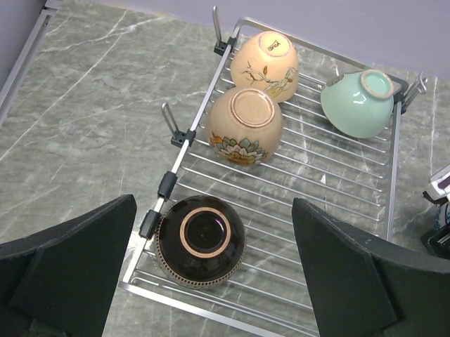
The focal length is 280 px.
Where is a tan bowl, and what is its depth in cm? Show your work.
Location: (264, 64)
Endpoints: (237, 52), (297, 74)
Apparent size = √((297 − 237)² + (74 − 52)²) = 64 px
Real size ≈ 9.7 cm
Distance from the camera = focal length × real size / apparent size = 280 × 9.7 / 64 = 42.4 cm
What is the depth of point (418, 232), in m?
0.446
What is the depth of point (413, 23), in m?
0.495
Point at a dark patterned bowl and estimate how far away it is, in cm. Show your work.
Location: (200, 234)
Endpoints: (200, 196), (200, 288)
Apparent size = 288 − 196 = 92 px
Real size ≈ 10.0 cm
Distance from the camera = focal length × real size / apparent size = 280 × 10.0 / 92 = 30.4 cm
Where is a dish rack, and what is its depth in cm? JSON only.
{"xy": [344, 173], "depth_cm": 46.4}
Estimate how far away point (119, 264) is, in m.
0.130
